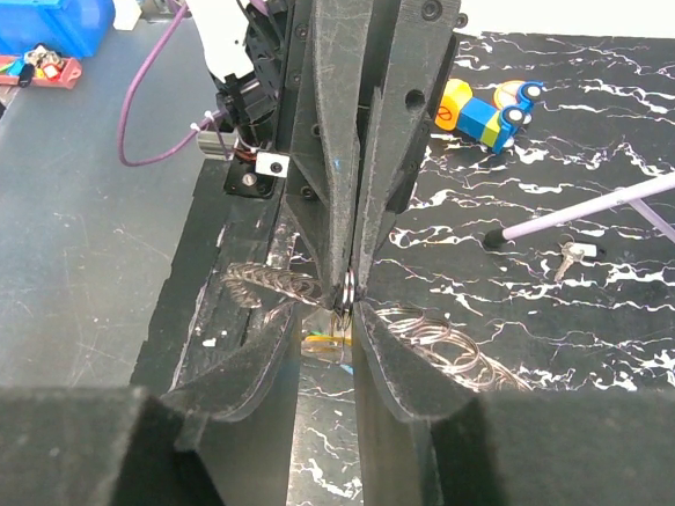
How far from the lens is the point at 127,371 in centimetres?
52.6

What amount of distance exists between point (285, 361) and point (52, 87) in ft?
2.808

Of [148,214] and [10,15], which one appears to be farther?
[10,15]

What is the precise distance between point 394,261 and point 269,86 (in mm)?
288

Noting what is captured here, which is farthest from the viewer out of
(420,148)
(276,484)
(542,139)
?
(542,139)

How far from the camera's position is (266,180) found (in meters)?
0.620

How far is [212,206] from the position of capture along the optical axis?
0.617m

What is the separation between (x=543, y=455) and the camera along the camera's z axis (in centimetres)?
3.1

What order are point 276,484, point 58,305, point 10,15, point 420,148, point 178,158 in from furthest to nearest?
point 10,15
point 178,158
point 58,305
point 420,148
point 276,484

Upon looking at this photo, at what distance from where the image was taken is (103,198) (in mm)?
641

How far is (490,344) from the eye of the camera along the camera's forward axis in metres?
0.504

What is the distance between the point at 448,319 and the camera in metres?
0.521

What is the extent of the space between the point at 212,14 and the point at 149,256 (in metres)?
0.306

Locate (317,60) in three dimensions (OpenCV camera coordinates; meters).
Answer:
(-0.007, -0.070, 0.166)

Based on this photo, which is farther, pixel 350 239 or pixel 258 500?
pixel 350 239

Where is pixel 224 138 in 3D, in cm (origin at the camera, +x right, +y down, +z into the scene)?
(-16.8, -16.9, 66.8)

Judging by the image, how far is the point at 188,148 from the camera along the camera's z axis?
666mm

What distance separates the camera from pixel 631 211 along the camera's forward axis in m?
0.560

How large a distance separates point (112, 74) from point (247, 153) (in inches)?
12.54

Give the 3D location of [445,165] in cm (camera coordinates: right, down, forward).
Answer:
(14.5, -11.8, 61.4)

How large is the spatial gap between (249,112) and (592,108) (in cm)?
47.1

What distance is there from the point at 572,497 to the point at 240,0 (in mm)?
351

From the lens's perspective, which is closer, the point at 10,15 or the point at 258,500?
the point at 258,500
